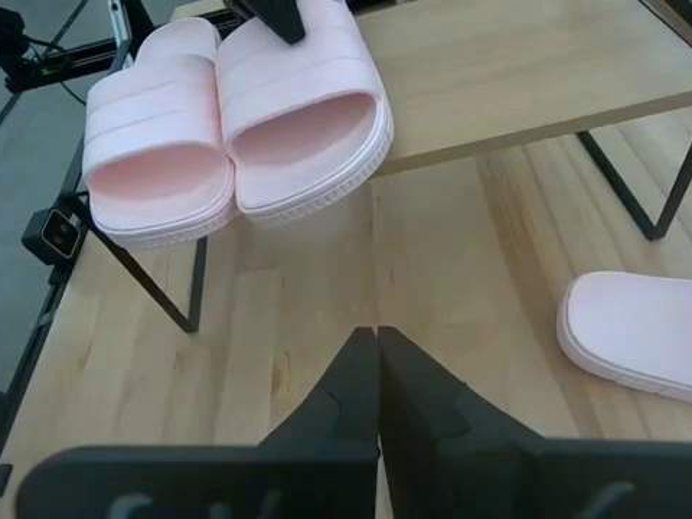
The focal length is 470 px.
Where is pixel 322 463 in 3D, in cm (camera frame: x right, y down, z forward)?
(-0.2, 1.5, 3.5)

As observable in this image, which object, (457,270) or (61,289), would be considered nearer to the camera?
(457,270)

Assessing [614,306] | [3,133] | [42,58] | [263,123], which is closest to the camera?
[263,123]

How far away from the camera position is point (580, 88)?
299mm

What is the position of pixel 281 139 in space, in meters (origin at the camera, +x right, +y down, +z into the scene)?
(-0.038, -0.070, 0.273)

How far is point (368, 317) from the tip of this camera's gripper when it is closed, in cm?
28.8

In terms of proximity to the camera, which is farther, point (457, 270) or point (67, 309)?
point (67, 309)

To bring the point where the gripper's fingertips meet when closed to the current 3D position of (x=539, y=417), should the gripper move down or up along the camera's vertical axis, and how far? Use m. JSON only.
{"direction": "down", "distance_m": 0.088}

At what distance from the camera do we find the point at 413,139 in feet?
0.992

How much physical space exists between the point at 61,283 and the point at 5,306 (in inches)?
52.58

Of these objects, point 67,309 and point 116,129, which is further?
point 67,309

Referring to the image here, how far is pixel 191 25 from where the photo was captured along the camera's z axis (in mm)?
340

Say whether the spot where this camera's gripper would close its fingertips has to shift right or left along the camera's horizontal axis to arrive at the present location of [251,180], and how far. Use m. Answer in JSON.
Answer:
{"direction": "left", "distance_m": 0.062}

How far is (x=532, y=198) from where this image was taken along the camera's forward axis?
0.442m

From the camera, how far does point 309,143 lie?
27.2 cm

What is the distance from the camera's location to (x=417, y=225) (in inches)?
17.72

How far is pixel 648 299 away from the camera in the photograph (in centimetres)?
32.4

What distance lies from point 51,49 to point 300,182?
0.795 metres

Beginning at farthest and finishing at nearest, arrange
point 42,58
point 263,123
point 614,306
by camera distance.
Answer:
point 42,58 → point 614,306 → point 263,123

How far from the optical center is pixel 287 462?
1.36 inches

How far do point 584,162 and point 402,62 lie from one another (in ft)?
0.716

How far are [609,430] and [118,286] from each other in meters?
0.450

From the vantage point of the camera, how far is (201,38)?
1.062ft

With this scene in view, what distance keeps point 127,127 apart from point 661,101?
322 mm

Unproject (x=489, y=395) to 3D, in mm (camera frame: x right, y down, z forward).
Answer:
(102, 97, 335)

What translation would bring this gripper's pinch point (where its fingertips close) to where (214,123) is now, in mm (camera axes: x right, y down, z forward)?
(-88, -102, 172)

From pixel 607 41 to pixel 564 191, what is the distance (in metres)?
0.148
